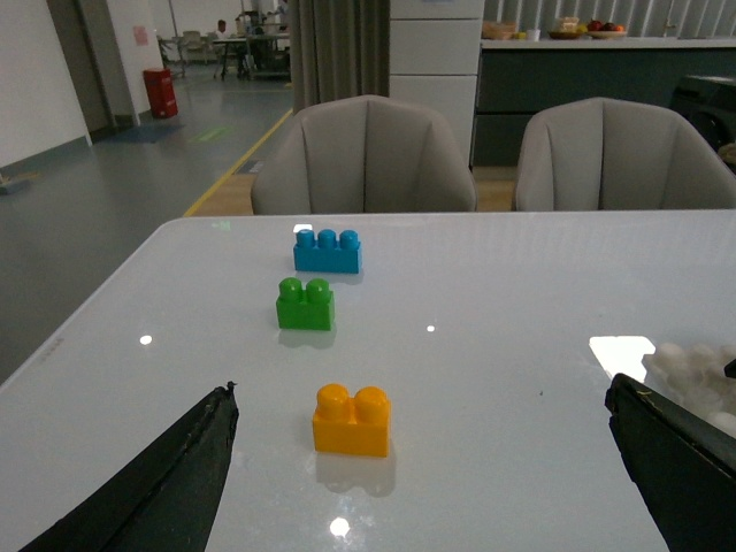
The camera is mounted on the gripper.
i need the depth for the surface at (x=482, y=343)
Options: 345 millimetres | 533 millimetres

533 millimetres

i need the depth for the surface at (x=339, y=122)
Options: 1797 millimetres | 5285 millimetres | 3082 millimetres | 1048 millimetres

1048 millimetres

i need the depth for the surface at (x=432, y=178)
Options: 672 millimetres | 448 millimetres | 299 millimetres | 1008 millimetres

1008 millimetres

